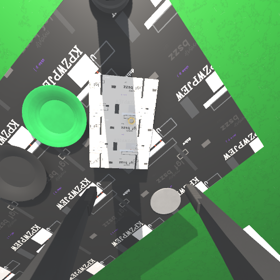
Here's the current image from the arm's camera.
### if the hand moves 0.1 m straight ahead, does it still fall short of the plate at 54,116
yes

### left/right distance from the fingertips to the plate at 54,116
For the plate at 54,116: 19.8 cm to the left.

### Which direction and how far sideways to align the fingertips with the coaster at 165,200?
Roughly 10.6 cm to the right.

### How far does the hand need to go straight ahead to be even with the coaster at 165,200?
25.9 cm more.

